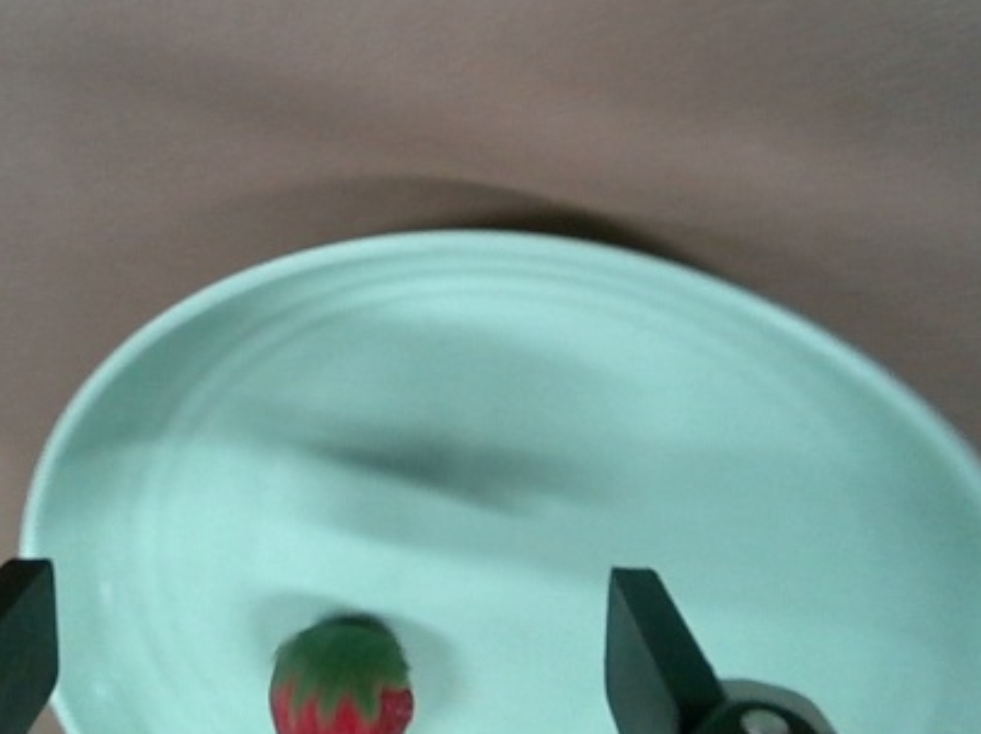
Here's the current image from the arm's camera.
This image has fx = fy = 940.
Please estimate how far the small red strawberry seen at (344, 701) lies ahead of the gripper tips along its pointing axis.
[A] 33 millimeters
[B] 144 millimeters
[C] 88 millimeters
[D] 54 millimeters
[A]
For this frame, decide whether the end effector is aligned with the small red strawberry seen at (344, 701) to within 20 millimeters.
[A] No
[B] Yes
[A]
Find the left/right offset of the pale mint-green plate seen at (424, 430) relative to the tips of the gripper. In millimeters, please.
17 millimeters to the right
Compute the distance along the gripper's forward axis from the finger tips to the pale mint-green plate seen at (424, 430).
[A] 26 millimeters
[B] 221 millimeters
[C] 109 millimeters
[D] 54 millimeters
[A]
